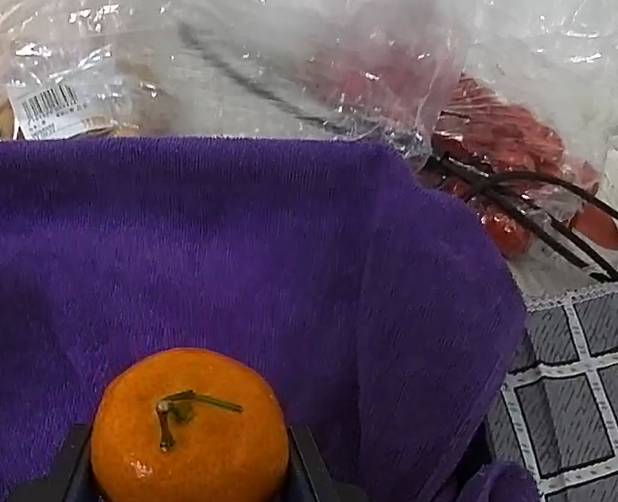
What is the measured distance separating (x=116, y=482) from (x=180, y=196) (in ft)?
0.394

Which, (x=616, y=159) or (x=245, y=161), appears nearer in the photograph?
(x=245, y=161)

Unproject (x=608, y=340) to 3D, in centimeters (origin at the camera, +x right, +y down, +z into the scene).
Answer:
(12.2, 3.1, 18.1)

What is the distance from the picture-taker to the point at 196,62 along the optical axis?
0.192m

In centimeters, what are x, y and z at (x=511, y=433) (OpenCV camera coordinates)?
(6.9, 5.6, 15.4)

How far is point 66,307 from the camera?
0.160 meters

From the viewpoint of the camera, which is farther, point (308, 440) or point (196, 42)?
point (196, 42)

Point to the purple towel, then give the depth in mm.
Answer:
[54, 282], 166 mm

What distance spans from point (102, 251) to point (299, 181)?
7.7cm

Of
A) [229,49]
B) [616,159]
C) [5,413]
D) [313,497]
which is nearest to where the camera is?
[313,497]

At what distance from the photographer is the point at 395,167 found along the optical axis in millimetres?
185

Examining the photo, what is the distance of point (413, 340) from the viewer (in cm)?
14.7

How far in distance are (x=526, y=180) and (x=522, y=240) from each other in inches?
1.19

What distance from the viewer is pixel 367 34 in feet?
0.579

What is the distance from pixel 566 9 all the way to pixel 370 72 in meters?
0.171

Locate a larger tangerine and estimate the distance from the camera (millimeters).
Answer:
(190, 443), 87 millimeters

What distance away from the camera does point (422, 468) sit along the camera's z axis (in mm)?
120

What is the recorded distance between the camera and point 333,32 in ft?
0.581

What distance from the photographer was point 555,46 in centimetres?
26.1
